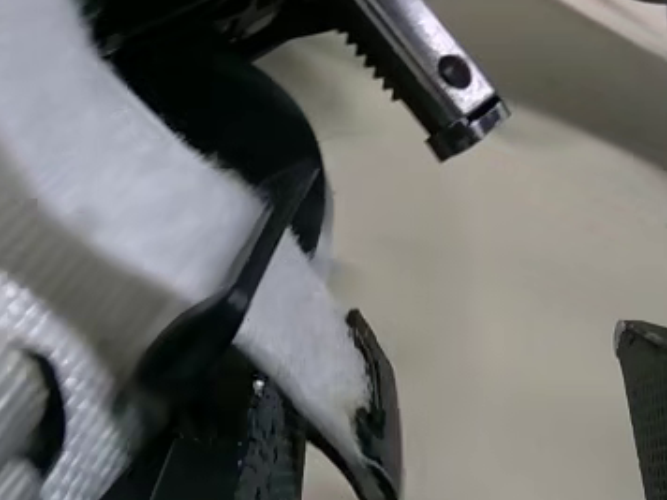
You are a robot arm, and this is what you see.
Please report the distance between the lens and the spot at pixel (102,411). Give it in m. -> 0.063 m
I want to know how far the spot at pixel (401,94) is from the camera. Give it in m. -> 0.110 m
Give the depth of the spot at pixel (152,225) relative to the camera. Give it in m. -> 0.065 m
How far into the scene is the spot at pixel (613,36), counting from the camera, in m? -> 0.266 m
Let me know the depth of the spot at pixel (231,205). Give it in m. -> 0.071 m
